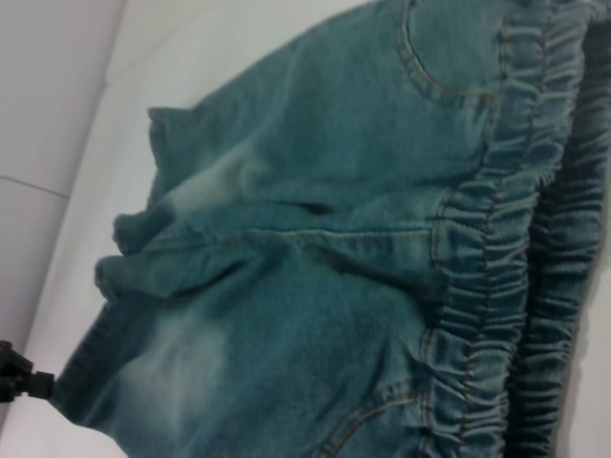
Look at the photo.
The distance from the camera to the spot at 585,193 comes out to 24.2 cm.
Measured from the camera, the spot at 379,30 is 36.1 cm away.
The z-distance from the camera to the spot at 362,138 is 36.1 cm.
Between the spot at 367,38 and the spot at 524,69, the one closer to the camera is the spot at 524,69.
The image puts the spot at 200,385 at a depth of 42.4 cm.
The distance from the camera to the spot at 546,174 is 24.9 cm.
